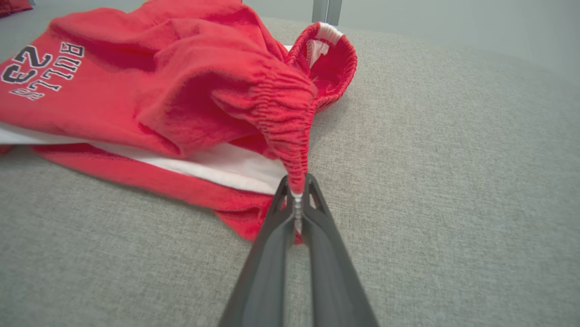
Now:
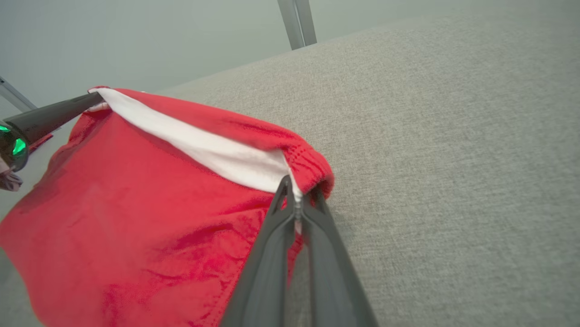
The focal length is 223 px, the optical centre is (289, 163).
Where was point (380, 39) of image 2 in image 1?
[398, 46]
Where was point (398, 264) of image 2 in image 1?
[353, 222]
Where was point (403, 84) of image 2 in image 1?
[404, 91]
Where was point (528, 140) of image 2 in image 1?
[480, 169]
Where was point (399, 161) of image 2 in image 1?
[380, 150]
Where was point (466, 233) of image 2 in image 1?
[411, 216]
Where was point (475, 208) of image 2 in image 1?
[423, 201]
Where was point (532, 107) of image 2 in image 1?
[493, 147]
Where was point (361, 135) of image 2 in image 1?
[356, 119]
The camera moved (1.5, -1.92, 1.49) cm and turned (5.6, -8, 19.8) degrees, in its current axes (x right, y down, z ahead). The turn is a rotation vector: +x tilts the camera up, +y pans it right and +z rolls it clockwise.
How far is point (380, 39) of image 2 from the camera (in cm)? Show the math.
Same point in image 1: (398, 46)
Lens distortion: small
Without the rotation = (398, 46) rotated by (-5.6, 8, -19.8) degrees = (387, 31)
Shift in y = 31 - 39 = -8 px, too small to triangulate
Estimated depth ≈ 26.9 cm
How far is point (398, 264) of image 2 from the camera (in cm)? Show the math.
Same point in image 1: (353, 222)
Lens distortion: small
Without the rotation = (353, 222) rotated by (-5.6, 8, -19.8) degrees = (412, 216)
Shift in y = 216 - 264 = -48 px
Pixels from centre = 216 - 163 = 53 px
Depth = (focal length × move down - pixels from centre × move ahead) / shift = (223 × (-1.92) - 53 × 1.49) / (-48) = (-428.16 - 78.97) / (-48) = -507.13 / (-48) = 10.6 cm
